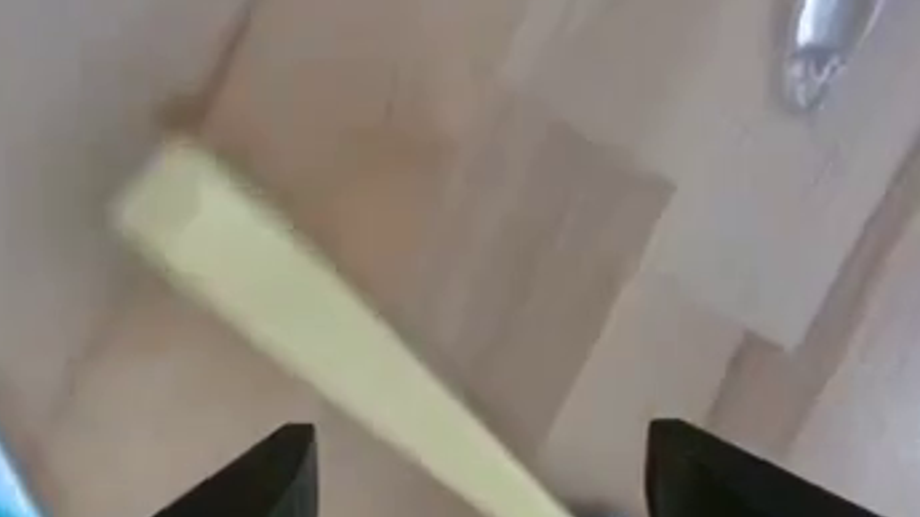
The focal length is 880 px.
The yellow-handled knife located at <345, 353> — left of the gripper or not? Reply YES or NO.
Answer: YES
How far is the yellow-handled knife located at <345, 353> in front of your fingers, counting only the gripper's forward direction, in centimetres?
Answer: approximately 5.9 cm
